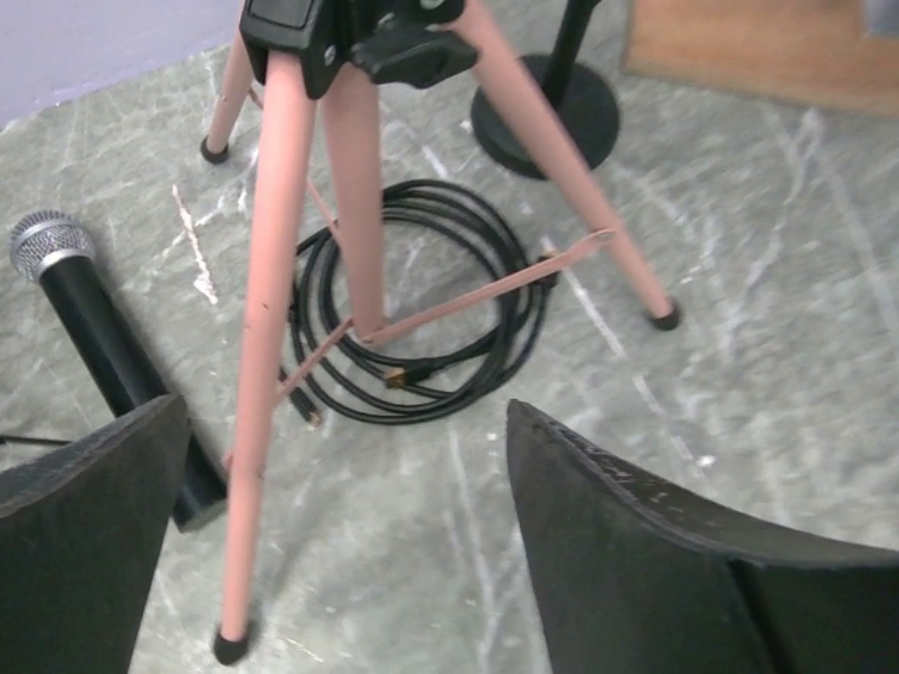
1. To slide the black microphone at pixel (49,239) away from the centre of the photo, which side of it should I push, right or left?
right
2. If the robot shifts sideways to the camera's left, does it go away from or toward the black microphone?
toward
